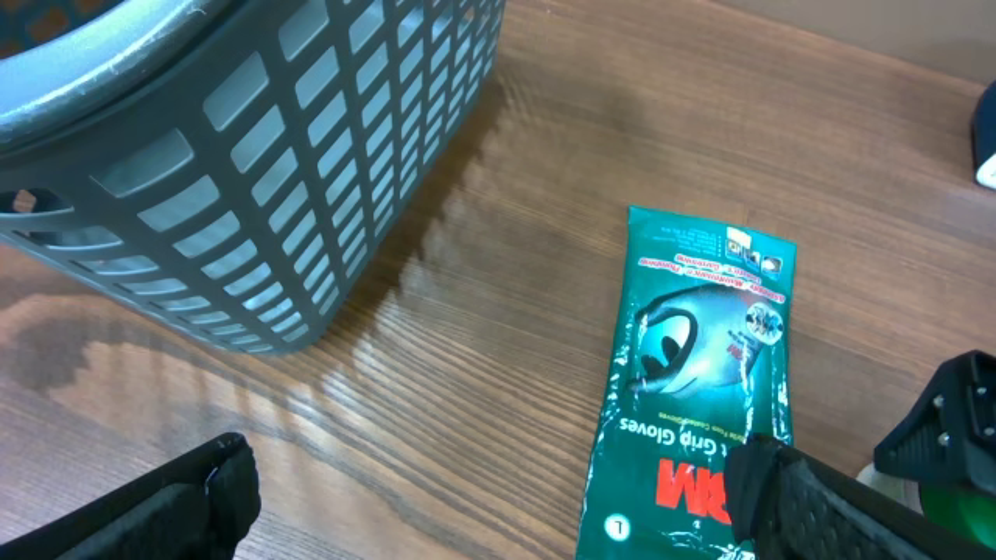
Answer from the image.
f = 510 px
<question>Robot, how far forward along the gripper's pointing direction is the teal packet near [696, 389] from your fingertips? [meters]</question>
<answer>0.213 m.</answer>
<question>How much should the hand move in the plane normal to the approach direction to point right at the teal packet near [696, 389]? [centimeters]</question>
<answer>Right by 13.8 cm; down by 15.2 cm.</answer>
